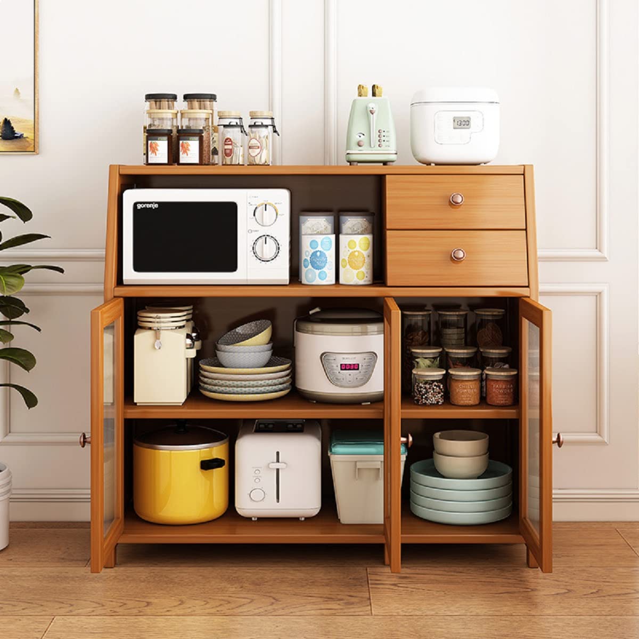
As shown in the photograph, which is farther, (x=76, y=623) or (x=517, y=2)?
(x=517, y=2)

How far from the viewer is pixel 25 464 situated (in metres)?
3.00

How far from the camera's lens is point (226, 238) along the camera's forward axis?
257 centimetres

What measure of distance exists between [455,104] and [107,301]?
3.79ft

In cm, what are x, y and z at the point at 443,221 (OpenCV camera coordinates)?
(36, -28, 253)

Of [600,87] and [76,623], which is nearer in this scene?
[76,623]

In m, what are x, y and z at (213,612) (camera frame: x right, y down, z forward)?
(-0.27, 0.76, 2.27)

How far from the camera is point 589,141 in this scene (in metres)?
2.90

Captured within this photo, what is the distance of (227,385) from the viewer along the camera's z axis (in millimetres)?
2641

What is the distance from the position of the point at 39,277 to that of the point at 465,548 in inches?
64.7

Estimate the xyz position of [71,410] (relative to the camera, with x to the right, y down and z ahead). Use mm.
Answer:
(-842, 310, 2986)

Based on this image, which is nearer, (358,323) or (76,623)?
(76,623)

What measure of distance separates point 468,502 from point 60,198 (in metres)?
1.64

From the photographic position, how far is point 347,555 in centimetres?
267

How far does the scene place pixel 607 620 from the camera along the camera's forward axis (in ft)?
7.27

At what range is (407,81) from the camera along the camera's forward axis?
2881mm

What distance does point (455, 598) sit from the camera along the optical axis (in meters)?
2.35

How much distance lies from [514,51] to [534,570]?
164 centimetres

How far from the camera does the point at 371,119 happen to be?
2.60 metres

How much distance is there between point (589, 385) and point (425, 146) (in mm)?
1023

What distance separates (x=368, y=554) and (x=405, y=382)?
0.55m
